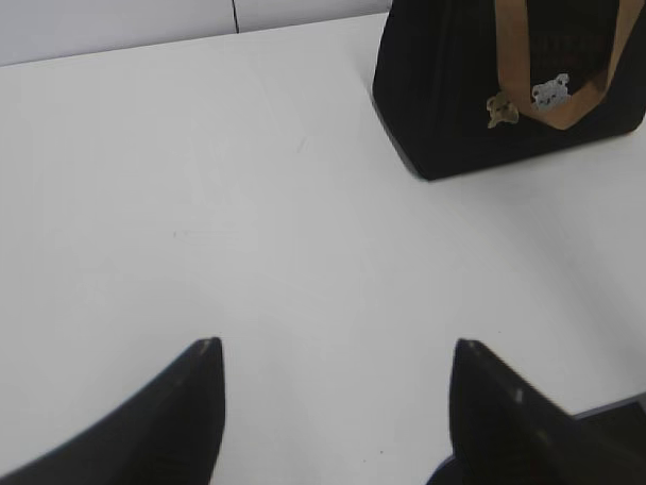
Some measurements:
the tan handle along-axis offset from the jaw tips: 0.301 metres
shift to point the gripper at the tan handle: right by 0.121 metres, up by 0.087 metres
